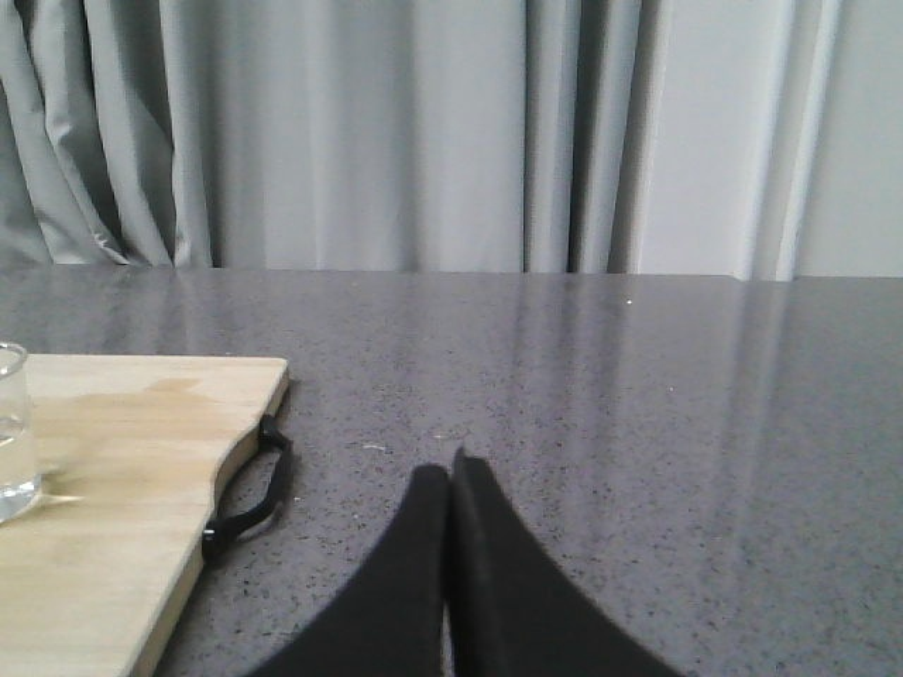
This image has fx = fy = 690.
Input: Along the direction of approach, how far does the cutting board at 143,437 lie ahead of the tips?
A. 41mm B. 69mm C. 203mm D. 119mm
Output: C
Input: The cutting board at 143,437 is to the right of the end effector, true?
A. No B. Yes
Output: A
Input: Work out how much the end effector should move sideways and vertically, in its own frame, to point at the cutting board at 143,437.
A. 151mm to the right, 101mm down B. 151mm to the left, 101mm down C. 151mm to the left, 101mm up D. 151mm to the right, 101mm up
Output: B
